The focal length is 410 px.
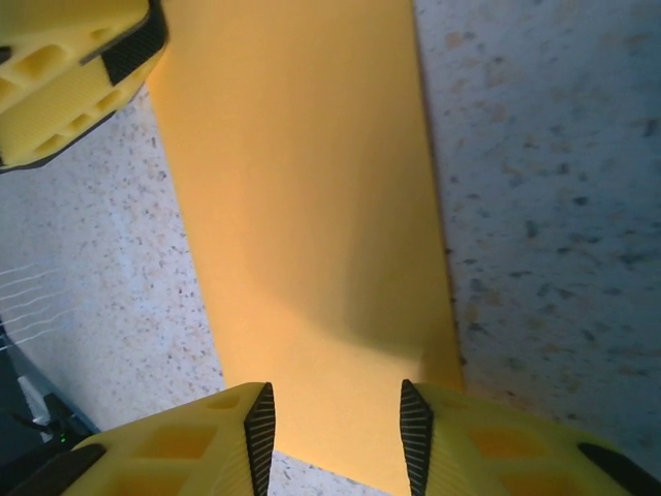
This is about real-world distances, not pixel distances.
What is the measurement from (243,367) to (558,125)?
0.130 metres

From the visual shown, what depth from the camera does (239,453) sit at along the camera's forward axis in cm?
6.5

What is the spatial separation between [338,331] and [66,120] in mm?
101

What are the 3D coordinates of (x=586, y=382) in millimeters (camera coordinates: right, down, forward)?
(46, 24, 73)

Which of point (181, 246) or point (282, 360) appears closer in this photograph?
point (282, 360)

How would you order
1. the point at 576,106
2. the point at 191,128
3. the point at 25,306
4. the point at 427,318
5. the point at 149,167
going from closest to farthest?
the point at 576,106
the point at 427,318
the point at 191,128
the point at 149,167
the point at 25,306

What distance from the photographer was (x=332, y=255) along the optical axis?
0.104 m

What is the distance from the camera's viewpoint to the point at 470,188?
7.6 cm

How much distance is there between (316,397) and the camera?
0.128m

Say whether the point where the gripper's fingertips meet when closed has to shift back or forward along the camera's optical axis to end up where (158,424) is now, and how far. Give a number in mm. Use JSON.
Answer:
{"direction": "back", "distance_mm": 23}

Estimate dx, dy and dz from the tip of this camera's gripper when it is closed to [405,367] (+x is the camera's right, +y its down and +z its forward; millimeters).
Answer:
(17, -6, 7)

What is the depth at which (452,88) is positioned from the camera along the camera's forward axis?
0.237ft

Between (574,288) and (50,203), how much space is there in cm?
28.3

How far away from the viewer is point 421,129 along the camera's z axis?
7.8cm

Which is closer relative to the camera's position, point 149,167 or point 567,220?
point 567,220

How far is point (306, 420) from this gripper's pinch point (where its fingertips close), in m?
0.049

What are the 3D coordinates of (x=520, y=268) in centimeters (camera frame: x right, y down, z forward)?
(3.5, 0.3, 7.4)

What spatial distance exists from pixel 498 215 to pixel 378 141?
0.029m

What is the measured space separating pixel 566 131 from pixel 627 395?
4.6 centimetres

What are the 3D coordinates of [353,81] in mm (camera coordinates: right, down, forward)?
(5, -36, 85)

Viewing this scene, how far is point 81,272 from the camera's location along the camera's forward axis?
250 millimetres

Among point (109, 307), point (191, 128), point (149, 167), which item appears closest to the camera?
point (191, 128)

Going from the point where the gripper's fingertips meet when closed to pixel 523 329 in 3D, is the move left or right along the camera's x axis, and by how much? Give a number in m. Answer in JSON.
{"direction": "right", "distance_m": 0.035}

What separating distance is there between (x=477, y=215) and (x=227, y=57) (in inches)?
3.05

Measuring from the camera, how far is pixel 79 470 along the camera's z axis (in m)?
0.057

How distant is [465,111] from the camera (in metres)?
0.072
